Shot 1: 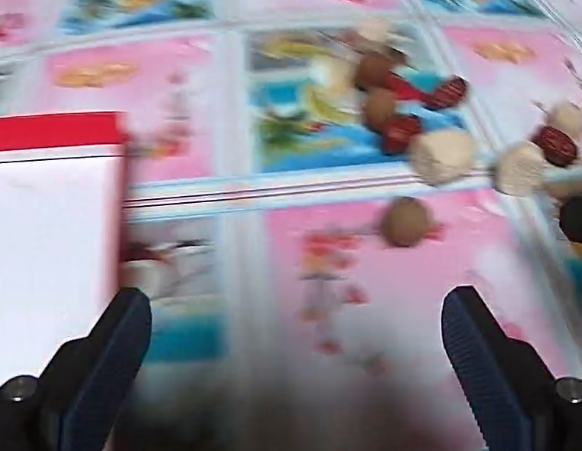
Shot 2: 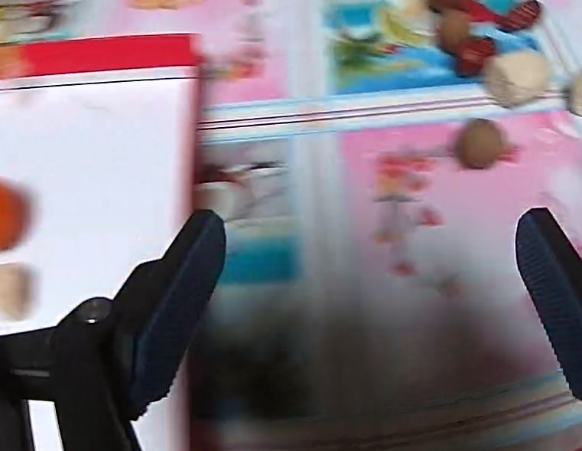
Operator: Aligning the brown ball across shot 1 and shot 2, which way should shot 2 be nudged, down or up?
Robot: down
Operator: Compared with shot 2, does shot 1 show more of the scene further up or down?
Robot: up
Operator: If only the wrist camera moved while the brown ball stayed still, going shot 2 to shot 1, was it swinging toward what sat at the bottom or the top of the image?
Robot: the top
